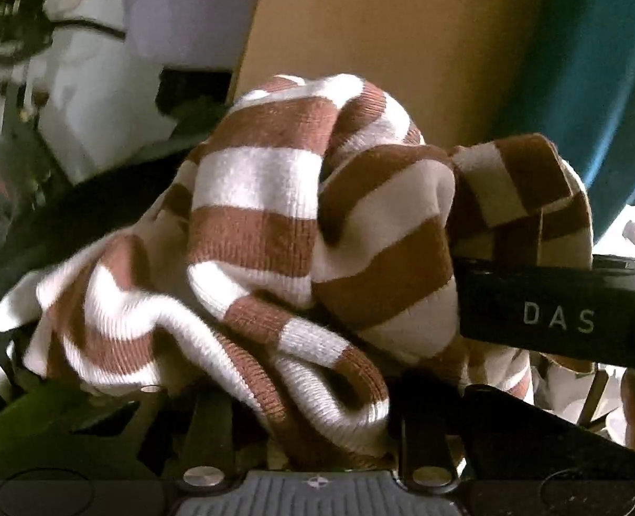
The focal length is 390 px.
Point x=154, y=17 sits 20.5 inches from the camera.
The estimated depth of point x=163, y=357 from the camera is 3.6 inches.
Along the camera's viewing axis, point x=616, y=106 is 9.1 inches out.
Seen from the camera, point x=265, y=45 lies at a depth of 13.5 inches.
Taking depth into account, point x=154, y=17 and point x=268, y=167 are 24.9 inches apart.
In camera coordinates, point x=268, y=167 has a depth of 3.4 inches.
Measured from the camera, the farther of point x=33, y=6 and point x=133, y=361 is point x=33, y=6.
